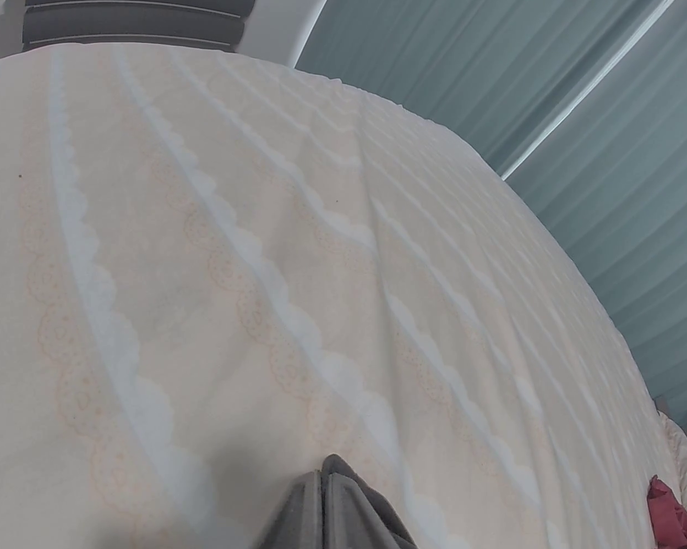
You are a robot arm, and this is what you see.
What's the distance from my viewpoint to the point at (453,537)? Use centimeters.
9.8 cm
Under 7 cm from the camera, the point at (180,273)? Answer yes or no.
no
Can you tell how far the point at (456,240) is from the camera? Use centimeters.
31.8 cm
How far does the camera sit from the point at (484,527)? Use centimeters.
10.9 cm
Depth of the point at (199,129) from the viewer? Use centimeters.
21.3 cm
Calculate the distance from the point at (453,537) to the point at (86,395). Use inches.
6.8 in
